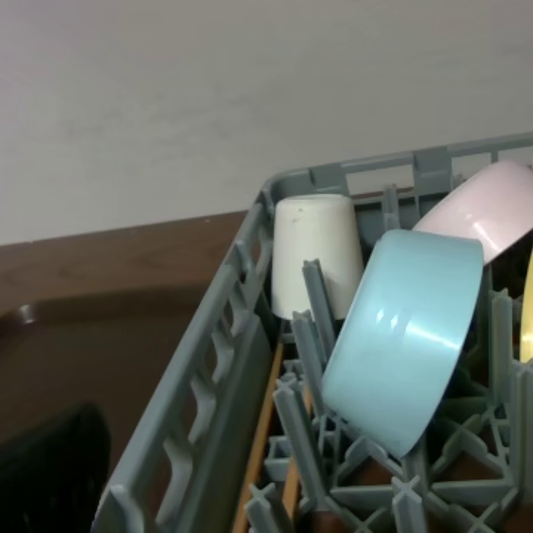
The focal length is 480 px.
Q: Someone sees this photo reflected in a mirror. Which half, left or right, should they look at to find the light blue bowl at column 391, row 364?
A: Left.
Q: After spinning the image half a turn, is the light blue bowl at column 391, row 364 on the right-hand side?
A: No.
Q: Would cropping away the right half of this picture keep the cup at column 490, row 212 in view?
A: No.
